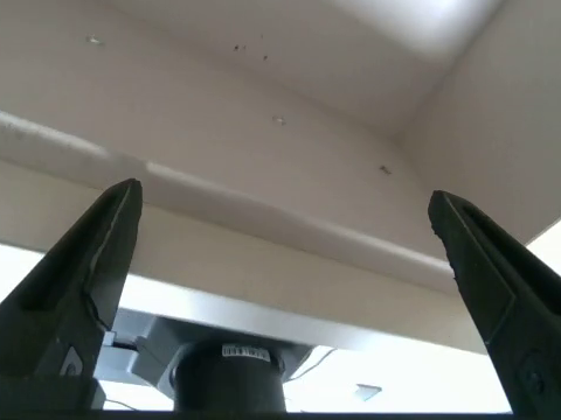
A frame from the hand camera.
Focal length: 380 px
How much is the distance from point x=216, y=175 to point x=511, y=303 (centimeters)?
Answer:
The straight-line distance between point x=216, y=175 and point x=511, y=303 is 10.4 cm.
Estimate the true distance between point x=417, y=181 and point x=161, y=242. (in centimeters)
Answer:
Between point x=417, y=181 and point x=161, y=242, the distance is 16.7 cm.
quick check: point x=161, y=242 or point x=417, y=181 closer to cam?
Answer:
Looking at point x=161, y=242 and point x=417, y=181, the camera sits closer to point x=161, y=242.
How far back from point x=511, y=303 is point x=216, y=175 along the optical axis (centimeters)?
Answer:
The depth of point x=216, y=175 exceeds that of point x=511, y=303 by 5.2 cm.
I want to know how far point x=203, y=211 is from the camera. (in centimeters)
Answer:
From the lens, point x=203, y=211 is about 14.9 cm away.
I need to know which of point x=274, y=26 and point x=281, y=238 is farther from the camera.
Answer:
Of point x=274, y=26 and point x=281, y=238, the one with the larger depth is point x=274, y=26.
